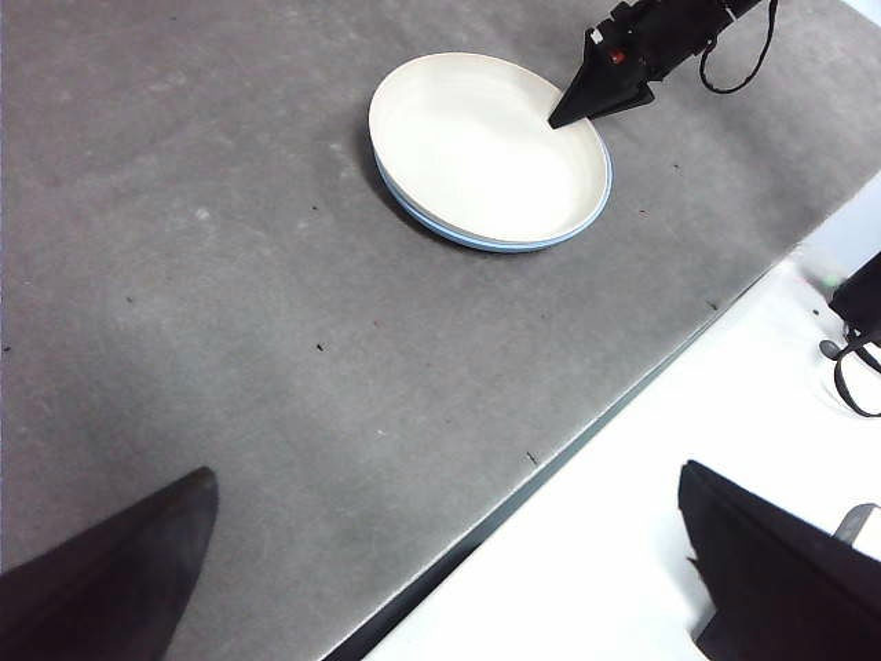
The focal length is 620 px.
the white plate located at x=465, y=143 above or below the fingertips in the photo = above
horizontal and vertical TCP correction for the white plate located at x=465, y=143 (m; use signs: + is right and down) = [0.011, -0.034]
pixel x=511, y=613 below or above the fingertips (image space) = below
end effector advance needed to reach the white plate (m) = 0.447
